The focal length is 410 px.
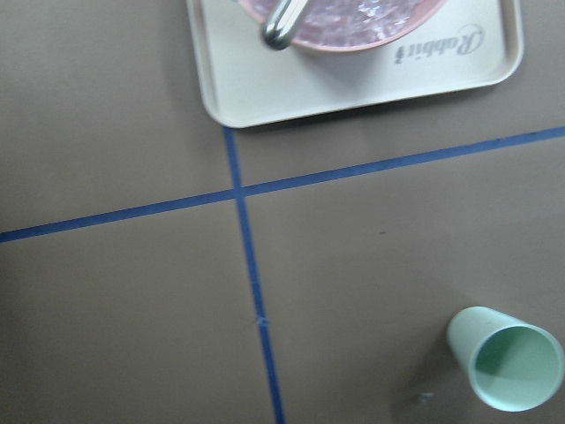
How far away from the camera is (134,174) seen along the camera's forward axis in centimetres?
41.6

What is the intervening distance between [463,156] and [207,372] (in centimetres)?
34.2

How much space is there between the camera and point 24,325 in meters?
0.430

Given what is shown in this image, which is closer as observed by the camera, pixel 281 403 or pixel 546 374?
pixel 546 374

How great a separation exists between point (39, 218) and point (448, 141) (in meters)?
0.423

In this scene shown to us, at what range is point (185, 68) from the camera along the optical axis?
407mm

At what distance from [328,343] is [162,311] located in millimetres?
175

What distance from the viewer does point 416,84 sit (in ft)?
1.315

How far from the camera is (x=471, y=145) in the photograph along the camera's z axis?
40.8 centimetres

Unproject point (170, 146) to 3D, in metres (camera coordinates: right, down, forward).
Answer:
(-0.113, -0.069, 0.413)

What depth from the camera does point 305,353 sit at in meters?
0.427

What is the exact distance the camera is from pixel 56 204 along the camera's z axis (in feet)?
1.378

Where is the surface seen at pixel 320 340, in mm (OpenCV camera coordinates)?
(38, 131, 426)

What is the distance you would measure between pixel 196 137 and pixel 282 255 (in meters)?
0.148

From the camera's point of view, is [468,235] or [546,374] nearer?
[546,374]

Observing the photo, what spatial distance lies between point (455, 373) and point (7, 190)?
500 millimetres

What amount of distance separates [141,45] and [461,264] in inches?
15.29

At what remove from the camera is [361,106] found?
1.322ft

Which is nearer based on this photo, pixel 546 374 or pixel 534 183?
pixel 546 374

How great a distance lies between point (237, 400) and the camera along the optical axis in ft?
1.418

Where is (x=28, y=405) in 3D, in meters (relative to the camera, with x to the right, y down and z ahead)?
(-0.272, 0.204, 0.436)
